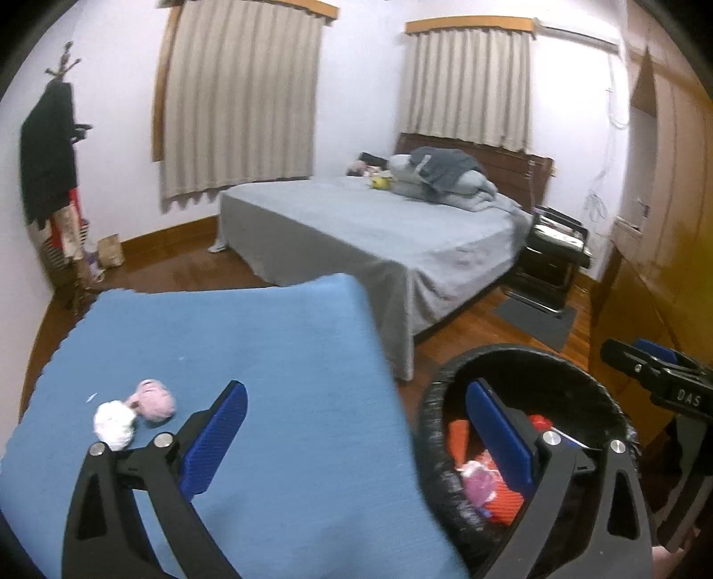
Q1. Please determine how far apart the blue tabletop at (x=267, y=356) and the pink wad at (x=156, y=398) are. Give it in mm.
A1. 164

Q2. Is the distance from the camera to the point at (x=233, y=264) greater than the distance to the pink wad at (x=156, y=398)? Answer yes or no.
A2. Yes

Q3. Looking at this photo, what's the depth of the blue tabletop at (x=267, y=356), in mm?
A3. 354

Q4. how far between the point at (x=280, y=531) and the point at (x=388, y=92)
Give it in mm.
A4. 3706

Q5. What's the depth to the point at (x=375, y=378), in mm?
A5. 338

